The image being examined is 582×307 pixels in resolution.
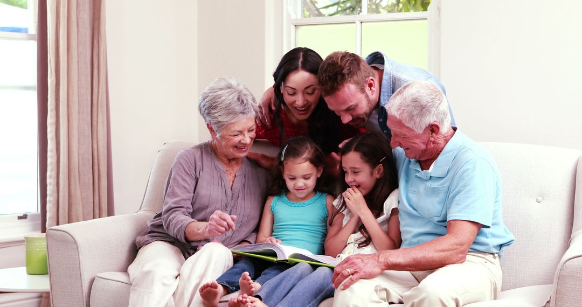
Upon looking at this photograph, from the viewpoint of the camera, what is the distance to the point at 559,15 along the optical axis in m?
3.00

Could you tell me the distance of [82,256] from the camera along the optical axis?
203 cm

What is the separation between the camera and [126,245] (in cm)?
225

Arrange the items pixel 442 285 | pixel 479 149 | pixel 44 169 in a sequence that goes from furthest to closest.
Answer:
pixel 44 169
pixel 479 149
pixel 442 285

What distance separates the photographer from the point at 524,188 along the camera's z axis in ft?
7.07

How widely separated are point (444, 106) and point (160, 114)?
2.50m

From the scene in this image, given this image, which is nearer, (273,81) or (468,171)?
(468,171)

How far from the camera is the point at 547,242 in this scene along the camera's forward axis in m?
2.05

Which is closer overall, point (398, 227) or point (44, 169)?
point (398, 227)

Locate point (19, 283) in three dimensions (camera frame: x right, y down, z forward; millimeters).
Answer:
(-1054, 503, 2178)

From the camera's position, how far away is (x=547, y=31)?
3.03m

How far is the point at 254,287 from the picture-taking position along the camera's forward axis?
1.86 meters

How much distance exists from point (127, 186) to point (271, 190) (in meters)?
1.62

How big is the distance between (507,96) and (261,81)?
5.23 ft

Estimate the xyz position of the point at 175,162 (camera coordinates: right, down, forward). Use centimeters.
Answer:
(-48, 4, 233)

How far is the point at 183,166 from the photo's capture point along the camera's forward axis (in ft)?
7.54

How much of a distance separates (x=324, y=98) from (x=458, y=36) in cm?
143

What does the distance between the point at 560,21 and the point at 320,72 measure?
163cm

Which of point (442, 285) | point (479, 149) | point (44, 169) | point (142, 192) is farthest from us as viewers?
point (142, 192)

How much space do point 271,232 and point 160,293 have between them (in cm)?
59

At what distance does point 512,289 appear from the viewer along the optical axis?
78.0 inches

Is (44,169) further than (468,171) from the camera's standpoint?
Yes

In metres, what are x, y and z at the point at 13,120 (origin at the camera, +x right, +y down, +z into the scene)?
(-1.62, -0.19, 3.28)
